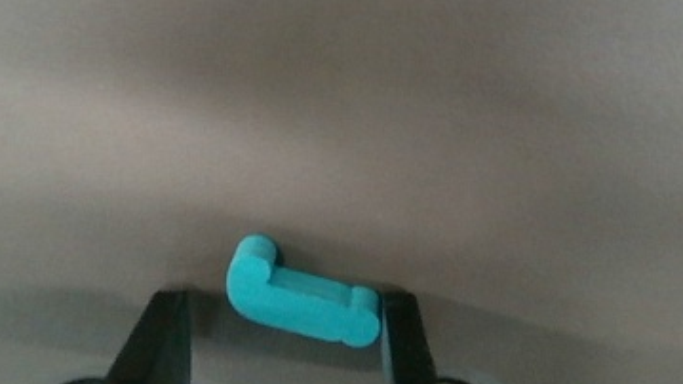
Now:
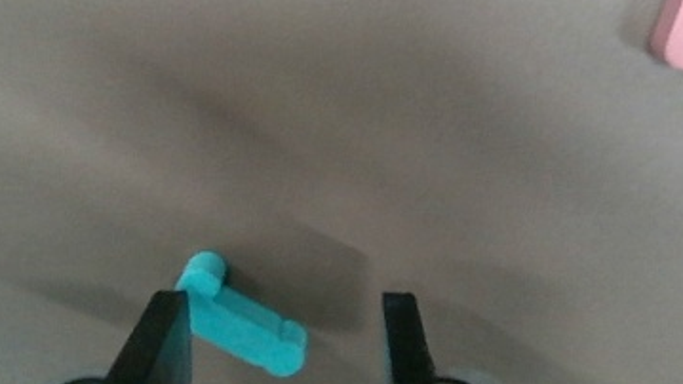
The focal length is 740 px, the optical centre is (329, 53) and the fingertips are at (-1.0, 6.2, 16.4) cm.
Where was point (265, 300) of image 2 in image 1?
[329, 274]
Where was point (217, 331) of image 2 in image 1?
[276, 312]
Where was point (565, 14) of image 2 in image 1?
out of view
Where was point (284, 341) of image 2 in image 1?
[356, 311]
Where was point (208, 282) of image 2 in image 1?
[256, 266]
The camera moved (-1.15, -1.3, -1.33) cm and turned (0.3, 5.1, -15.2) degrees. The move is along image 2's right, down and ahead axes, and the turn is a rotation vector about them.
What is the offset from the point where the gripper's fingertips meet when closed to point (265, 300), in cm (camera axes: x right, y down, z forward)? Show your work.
Match in image 1: (329, 274)
Lens distortion: small
Corrected for the turn = (329, 274) rotated by (-0.3, -5.1, 15.2) degrees = (205, 263)
Shift in x = 205 - 265 = -60 px
Pixels from centre = 205 - 329 = -124 px
Depth = (focal length * move right - pixels from centre * move ahead) / shift = (740 * (-1.15) - (-124) * (-1.33)) / (-60) = (-851 - 164.92) / (-60) = -1015.92 / (-60) = 16.9 cm
Right of the camera = (x - centre x) * depth / focal length = (265 - 329) * 16.9 / 740 = -1.5 cm
Down from the camera = (y - centre y) * depth / focal length = (300 - 53) * 16.9 / 740 = 5.6 cm
From the fingertips = (right, down, depth) - fingertips = (-1.5, 5.6, 16.9) - (-1.0, 6.2, 16.4) = (-0.5, -0.6, 0.5) cm
Between the fingers? maybe
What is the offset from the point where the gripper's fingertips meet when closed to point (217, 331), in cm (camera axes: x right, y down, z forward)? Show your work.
Match in image 1: (276, 312)
Lens distortion: small
Corrected for the turn = (276, 312) rotated by (-0.3, -5.1, 15.2) degrees = (142, 288)
Shift in x = 142 - 217 = -75 px
Pixels from centre = 142 - 329 = -187 px
Depth = (focal length * move right - pixels from centre * move ahead) / shift = (740 * (-1.15) - (-187) * (-1.33)) / (-75) = (-851 - 248.71) / (-75) = -1099.71 / (-75) = 14.7 cm
Right of the camera = (x - centre x) * depth / focal length = (217 - 329) * 14.7 / 740 = -2.2 cm
Down from the camera = (y - centre y) * depth / focal length = (331 - 53) * 14.7 / 740 = 5.5 cm
From the fingertips = (right, down, depth) - fingertips = (-2.2, 5.5, 14.7) - (-1.0, 6.2, 16.4) = (-1.2, -0.7, -1.7) cm
Between the fingers? yes
